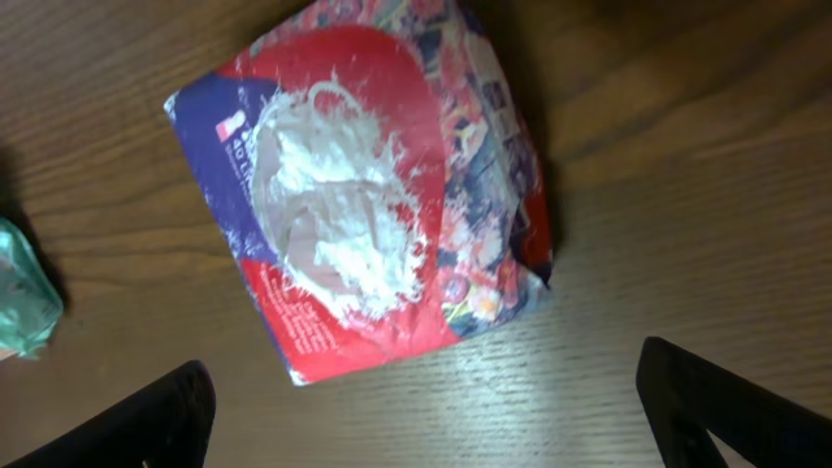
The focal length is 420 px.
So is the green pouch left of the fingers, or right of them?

left

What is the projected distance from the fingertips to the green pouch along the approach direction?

0.153 m

